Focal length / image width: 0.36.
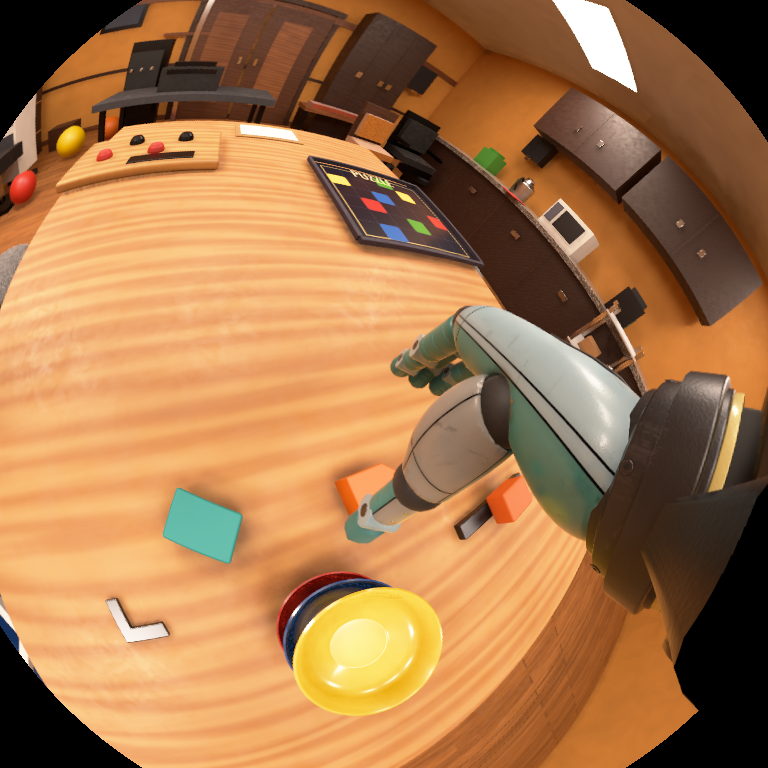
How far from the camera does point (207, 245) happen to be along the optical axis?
415mm

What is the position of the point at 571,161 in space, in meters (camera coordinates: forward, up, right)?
(2.172, 2.991, 2.521)

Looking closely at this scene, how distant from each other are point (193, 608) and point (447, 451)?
0.358m

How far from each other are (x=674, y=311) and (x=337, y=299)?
371.5cm

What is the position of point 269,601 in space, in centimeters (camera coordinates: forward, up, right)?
(23.9, -26.6, -14.0)

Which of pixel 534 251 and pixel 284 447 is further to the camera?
pixel 534 251

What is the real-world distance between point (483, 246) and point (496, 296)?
2.116 ft

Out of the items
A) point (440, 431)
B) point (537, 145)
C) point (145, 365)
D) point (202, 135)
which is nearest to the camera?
point (440, 431)

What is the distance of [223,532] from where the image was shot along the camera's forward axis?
0.723 feet

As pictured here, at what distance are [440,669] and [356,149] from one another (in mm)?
1990

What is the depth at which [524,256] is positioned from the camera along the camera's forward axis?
2474 mm

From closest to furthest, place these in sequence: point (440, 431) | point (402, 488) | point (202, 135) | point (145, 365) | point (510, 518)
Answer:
point (440, 431) → point (402, 488) → point (145, 365) → point (510, 518) → point (202, 135)

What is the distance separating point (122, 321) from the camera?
27.8 cm

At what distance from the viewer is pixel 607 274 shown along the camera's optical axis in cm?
238.3

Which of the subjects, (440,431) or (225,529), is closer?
(440,431)

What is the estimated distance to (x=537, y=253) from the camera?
2347mm

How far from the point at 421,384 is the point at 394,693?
1.057 feet

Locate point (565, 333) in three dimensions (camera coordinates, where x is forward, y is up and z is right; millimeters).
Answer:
(2326, 513, 1845)

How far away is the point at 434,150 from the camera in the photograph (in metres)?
2.892

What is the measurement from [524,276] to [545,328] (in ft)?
1.993

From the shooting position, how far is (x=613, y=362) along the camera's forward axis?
192.8 centimetres

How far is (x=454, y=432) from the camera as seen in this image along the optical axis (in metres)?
0.088

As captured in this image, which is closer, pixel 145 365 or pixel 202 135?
pixel 145 365
